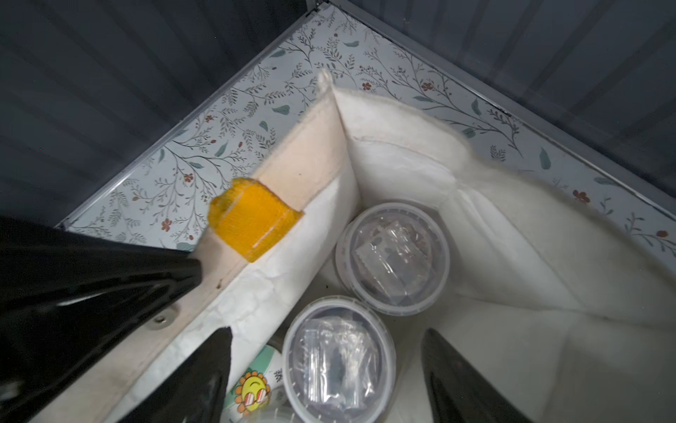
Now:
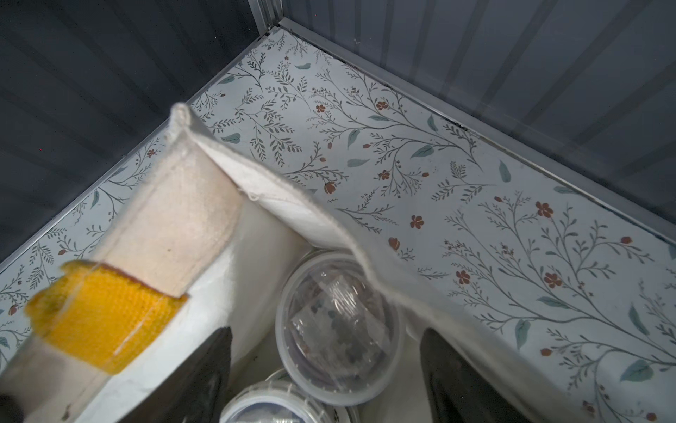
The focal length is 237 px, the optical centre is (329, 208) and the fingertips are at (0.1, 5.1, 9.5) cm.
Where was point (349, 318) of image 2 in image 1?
[402, 254]
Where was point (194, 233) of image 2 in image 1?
[320, 163]
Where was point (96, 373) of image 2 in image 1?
[239, 260]
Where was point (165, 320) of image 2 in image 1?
[288, 227]
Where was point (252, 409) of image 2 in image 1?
[324, 313]
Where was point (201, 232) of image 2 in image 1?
[324, 161]
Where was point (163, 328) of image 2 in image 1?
[286, 232]
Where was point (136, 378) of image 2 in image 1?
[262, 268]
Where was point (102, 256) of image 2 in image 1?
[257, 175]
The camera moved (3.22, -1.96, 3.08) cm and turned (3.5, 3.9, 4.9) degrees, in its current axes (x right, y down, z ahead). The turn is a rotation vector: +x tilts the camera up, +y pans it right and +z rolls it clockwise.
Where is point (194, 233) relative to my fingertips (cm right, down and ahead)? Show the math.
Match in image 1: (320, 163)
Lens distortion: small
With the camera's turn undone = (320, 163) rotated by (-3.5, -3.9, -4.9) degrees = (301, 179)
Shift in x = 301 - 194 = 107 px
Pixels from centre = 301 - 329 = -28 px
Depth = (focal length × move right - pixels from centre × move ahead) / shift = (237 × 3.22 - (-28) × 3.08) / 107 = (763.14 - (-86.24)) / 107 = 849.38 / 107 = 7.9 cm
Right of the camera = (x - centre x) × depth / focal length = (194 - 329) × 7.9 / 237 = -4.5 cm
Down from the camera = (y - centre y) × depth / focal length = (233 - 208) × 7.9 / 237 = 0.8 cm
Offset = (right, down, depth) - fingertips = (-4.5, 0.8, 7.9) - (0.1, 5.1, 9.5) = (-4.6, -4.3, -1.6) cm
Would the fingertips close on that exact spot? no
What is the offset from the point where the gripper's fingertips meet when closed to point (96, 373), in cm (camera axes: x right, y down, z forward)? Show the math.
Match in image 1: (239, 260)
Lens distortion: small
With the camera's turn undone = (239, 260) rotated by (-3.5, -3.9, -4.9) degrees = (224, 286)
Shift in x = 224 - 96 = 128 px
Pixels from centre = 224 - 329 = -105 px
Depth = (focal length × move right - pixels from centre × move ahead) / shift = (237 × 3.22 - (-105) × 3.08) / 128 = (763.14 - (-323.4)) / 128 = 1086.54 / 128 = 8.5 cm
Right of the camera ≈ -8.4 cm
Down from the camera ≈ 5.6 cm
Offset = (right, down, depth) - fingertips = (-8.4, 5.6, 8.5) - (0.1, 5.1, 9.5) = (-8.5, 0.5, -1.0) cm
Would the fingertips close on that exact spot? no
